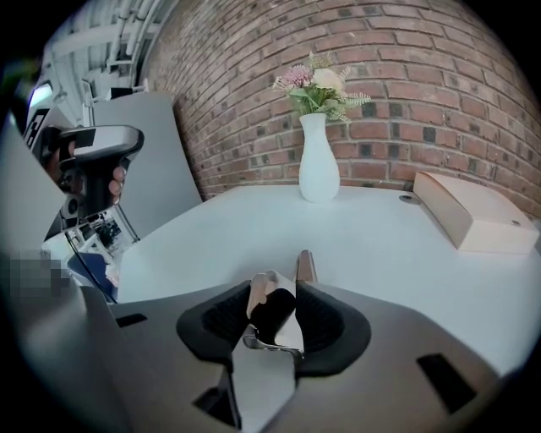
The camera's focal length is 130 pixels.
What depth would a depth sensor at the camera report for the spot at pixel (208, 196), in centimeters? Answer in JSON. Answer: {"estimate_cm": 97.0}
Need depth of the spot at pixel (165, 219) from the camera. Answer in centimeters. Answer in JSON. Answer: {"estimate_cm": 69.9}
For this photo, is the spot at pixel (379, 181) or the spot at pixel (253, 113) closer to the camera? Answer in JSON. Answer: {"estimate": "spot at pixel (379, 181)"}
Is the spot at pixel (334, 145) nearer the camera than the spot at pixel (220, 200), or is it the reverse? Answer in JSON. Answer: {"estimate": "spot at pixel (334, 145)"}
how far away is the spot at pixel (190, 202) from the camera in this shot
Answer in centimeters. Answer in JSON. Answer: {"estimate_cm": 82.6}
